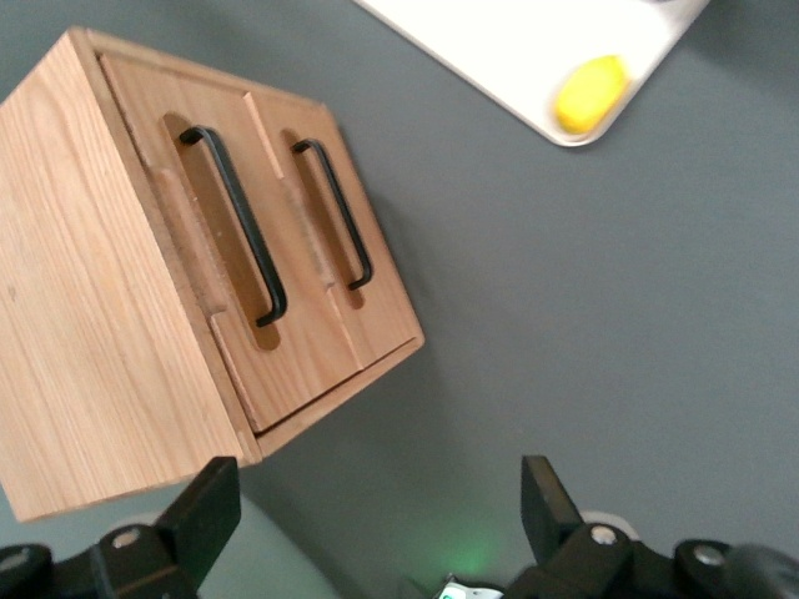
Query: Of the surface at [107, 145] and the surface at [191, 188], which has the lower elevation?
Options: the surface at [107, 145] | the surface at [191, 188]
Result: the surface at [191, 188]
